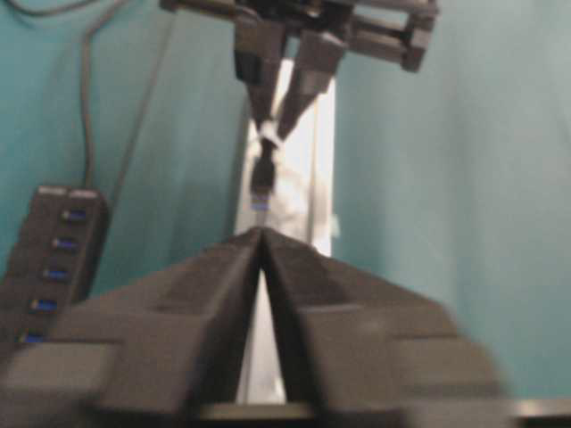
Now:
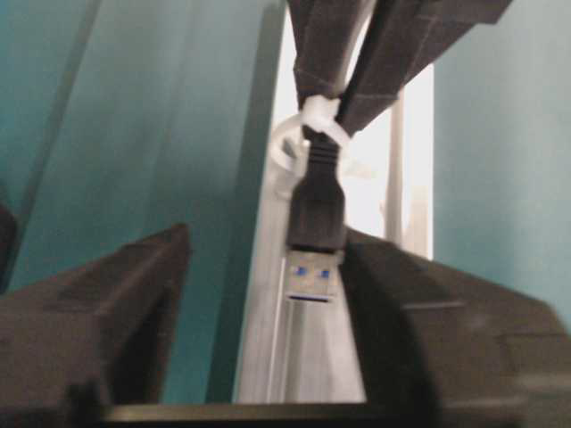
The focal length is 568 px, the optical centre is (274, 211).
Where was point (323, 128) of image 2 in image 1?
[270, 137]
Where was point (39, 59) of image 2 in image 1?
[117, 123]
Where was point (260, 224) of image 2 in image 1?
[243, 196]
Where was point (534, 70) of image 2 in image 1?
[400, 126]
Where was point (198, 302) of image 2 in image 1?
[210, 243]
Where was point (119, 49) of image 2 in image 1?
[162, 117]
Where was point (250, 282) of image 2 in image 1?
[238, 223]
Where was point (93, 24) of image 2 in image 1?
[147, 104]
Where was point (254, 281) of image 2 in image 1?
[240, 222]
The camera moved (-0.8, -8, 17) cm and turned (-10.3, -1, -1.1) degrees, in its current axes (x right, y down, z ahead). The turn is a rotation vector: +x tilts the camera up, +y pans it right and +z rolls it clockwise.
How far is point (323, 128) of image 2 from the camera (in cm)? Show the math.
Match in image 1: (270, 137)
Lens distortion: small
Corrected for the turn = (270, 137) rotated by (10.3, 1, 1.1) degrees = (282, 30)
Disparity in y = 30 - 128 = -98 px
Pixels from centre = 30 - 211 = -181 px
Depth = (focal length × move down - pixels from centre × move ahead) / disparity = (568 × (-8) - (-181) × 17) / (-98) = (-4544 - (-3077)) / (-98) = -1467 / (-98) = 15.0 cm
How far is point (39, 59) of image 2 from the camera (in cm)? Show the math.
Match in image 1: (117, 123)
Lens distortion: small
Corrected for the turn = (117, 123) rotated by (10.3, 1, 1.1) degrees = (123, 12)
Disparity in x = 123 - 39 = 84 px
Pixels from centre = 123 - 274 = -151 px
Depth = (focal length × move right - pixels from centre × move ahead) / disparity = (568 × (-0.8) - (-151) × 17) / 84 = (-454.4 - (-2567)) / 84 = 2112.6 / 84 = 25.1 cm
